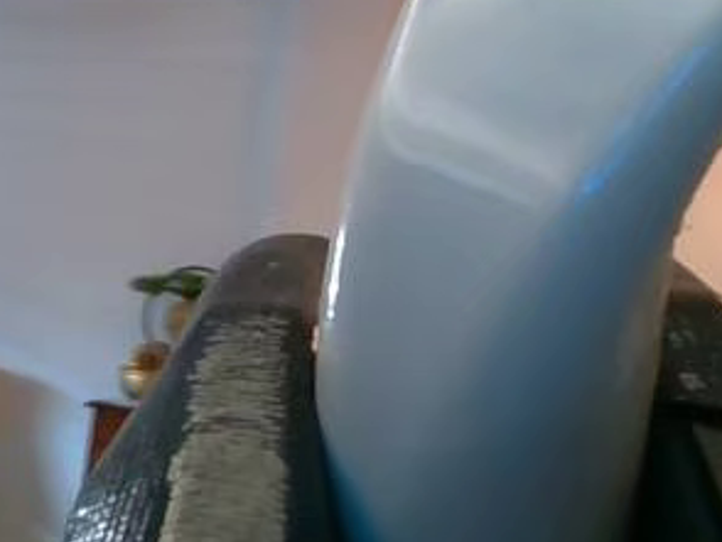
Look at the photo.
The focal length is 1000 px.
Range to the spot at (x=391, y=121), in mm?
63mm
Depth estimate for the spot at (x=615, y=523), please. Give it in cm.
6.3cm
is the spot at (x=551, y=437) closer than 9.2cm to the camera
yes
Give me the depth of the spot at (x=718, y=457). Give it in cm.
6.2cm
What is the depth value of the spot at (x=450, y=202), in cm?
5.9cm
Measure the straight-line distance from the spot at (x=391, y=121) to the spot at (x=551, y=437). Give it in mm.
22mm
